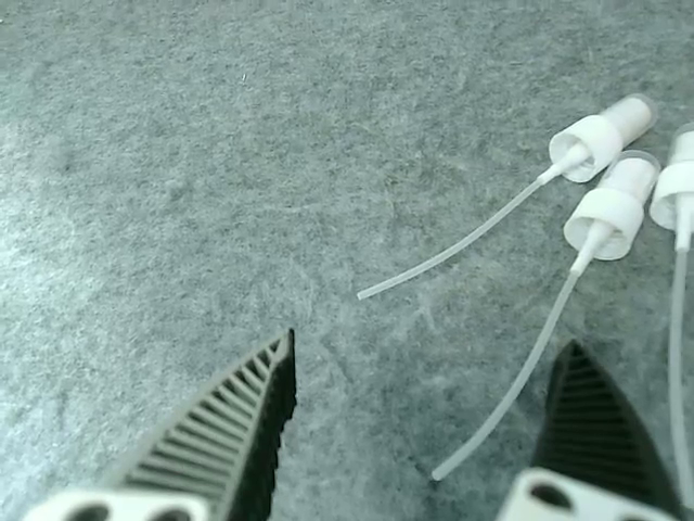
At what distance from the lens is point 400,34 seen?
8.94 inches

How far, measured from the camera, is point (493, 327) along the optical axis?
16.2cm

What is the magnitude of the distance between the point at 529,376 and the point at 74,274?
18.0 cm

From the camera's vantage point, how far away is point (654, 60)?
0.19 metres

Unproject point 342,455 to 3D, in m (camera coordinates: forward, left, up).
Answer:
(0.153, 0.001, -0.059)

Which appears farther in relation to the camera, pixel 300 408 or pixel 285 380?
pixel 300 408

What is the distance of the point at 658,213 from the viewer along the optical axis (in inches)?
6.37

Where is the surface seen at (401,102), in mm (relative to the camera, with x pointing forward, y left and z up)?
(209, -24, 70)

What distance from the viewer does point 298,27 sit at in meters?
0.24

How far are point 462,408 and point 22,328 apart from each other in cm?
17.3

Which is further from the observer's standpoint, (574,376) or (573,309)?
(573,309)

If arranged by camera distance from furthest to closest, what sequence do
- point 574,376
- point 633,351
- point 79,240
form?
point 79,240, point 633,351, point 574,376

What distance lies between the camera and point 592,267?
163 mm

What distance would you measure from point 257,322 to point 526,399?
0.09 metres

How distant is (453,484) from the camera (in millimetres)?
144

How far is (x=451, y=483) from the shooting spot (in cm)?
14.4

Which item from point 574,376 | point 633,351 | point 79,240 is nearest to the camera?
point 574,376

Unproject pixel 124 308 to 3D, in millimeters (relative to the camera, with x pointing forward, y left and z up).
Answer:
(192, 87, -17)

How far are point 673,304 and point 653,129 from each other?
0.228 ft

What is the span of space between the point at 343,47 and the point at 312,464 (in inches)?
7.17

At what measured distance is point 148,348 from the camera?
0.18 meters

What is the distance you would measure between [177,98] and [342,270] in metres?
0.13
